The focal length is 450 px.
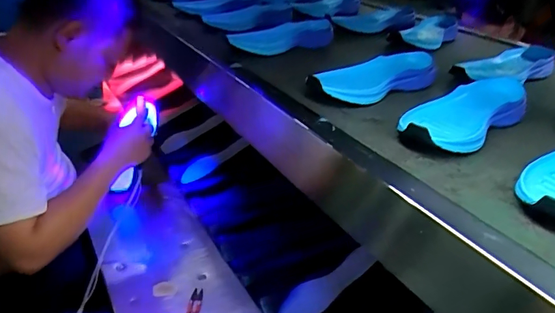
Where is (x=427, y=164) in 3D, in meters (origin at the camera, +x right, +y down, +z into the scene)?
(0.176, 0.010, 0.523)

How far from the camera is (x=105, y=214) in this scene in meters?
1.07

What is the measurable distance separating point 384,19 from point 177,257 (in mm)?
783

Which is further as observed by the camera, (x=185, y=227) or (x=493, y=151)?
(x=185, y=227)

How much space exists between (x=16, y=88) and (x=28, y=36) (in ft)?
0.40

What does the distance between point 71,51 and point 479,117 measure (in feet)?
2.49

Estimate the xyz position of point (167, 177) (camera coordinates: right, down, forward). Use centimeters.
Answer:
(-30.8, 5.9, 124.7)

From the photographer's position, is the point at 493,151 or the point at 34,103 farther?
the point at 34,103

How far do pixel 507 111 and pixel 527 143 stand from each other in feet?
0.17

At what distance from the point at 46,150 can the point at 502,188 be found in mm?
878

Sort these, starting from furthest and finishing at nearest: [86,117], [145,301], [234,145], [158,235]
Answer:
[234,145] > [86,117] > [158,235] > [145,301]

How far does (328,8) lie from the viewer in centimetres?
137.7

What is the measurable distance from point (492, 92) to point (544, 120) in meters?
0.10

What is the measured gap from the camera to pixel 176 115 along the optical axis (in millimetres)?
1747

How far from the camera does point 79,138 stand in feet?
4.29

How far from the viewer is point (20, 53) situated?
941 millimetres

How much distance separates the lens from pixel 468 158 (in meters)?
0.54

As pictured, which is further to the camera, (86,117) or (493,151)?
(86,117)

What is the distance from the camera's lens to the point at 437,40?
1.04 m

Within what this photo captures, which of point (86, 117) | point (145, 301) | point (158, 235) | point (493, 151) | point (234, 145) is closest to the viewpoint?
point (493, 151)

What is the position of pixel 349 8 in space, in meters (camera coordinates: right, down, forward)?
(0.211, -0.434, 1.311)

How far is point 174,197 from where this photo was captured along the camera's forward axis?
4.078 feet

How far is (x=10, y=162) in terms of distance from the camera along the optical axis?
0.80m
